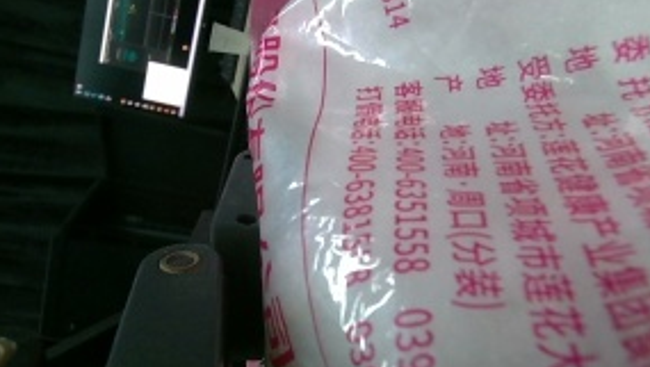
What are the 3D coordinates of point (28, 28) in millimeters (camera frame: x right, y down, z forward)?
(-1203, -629, 1979)

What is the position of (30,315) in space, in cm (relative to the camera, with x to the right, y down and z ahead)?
(-136.2, 61.3, 225.0)

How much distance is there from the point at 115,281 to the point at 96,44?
2.692 feet

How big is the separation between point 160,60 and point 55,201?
911 mm

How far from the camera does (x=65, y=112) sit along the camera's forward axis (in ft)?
6.824

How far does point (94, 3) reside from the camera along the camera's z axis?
1662 mm

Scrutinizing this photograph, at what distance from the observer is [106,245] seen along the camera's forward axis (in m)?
1.658

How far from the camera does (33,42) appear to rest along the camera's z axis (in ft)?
6.544

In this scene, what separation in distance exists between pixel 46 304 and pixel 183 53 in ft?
3.195

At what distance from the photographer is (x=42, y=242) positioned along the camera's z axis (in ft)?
7.175

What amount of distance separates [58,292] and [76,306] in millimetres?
76

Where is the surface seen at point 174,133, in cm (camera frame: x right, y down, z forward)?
(-58.5, -19.5, 191.4)

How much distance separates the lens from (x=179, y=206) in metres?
2.003

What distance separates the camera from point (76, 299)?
5.465ft

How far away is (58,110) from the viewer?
207.4 cm

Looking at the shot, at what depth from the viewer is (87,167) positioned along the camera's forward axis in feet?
7.046

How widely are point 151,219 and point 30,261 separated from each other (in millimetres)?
685

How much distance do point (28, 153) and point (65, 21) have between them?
58.2 cm
